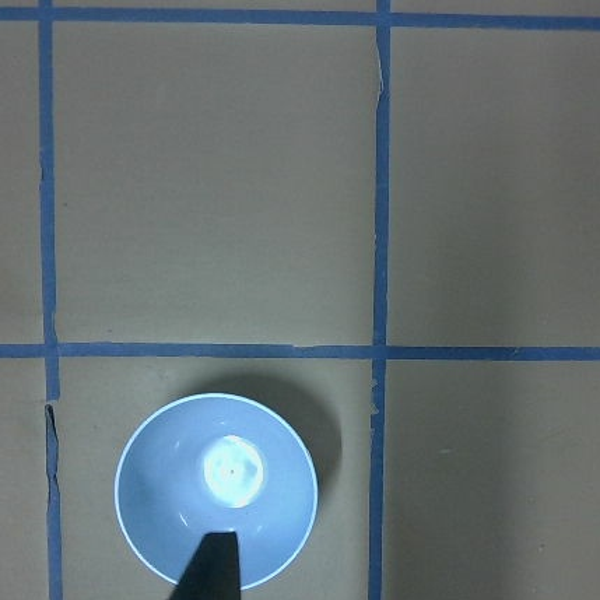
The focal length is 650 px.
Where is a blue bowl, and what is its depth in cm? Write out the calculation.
Position in the image: (213, 462)
Edges: (115, 481), (317, 497)
Span in pixels = √((317 - 115)² + (497 - 481)²) = 203 px
Actual span ≈ 13.9 cm
Distance = focal length × actual span / span in pixels = 650 × 13.9 / 203 = 44.5 cm
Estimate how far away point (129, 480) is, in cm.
45.0
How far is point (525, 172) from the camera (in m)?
0.47
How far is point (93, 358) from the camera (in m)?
0.48
